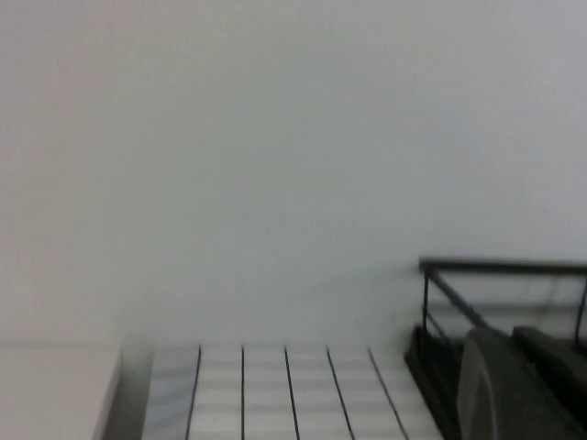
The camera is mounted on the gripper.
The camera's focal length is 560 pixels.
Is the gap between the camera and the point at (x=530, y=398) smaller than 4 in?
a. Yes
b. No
a
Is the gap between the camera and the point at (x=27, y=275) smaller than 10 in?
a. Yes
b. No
b
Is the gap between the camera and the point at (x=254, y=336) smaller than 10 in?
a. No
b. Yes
a
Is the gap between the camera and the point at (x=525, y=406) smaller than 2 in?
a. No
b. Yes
a
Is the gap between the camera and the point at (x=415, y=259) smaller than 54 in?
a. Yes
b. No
a
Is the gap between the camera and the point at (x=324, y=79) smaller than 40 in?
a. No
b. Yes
b
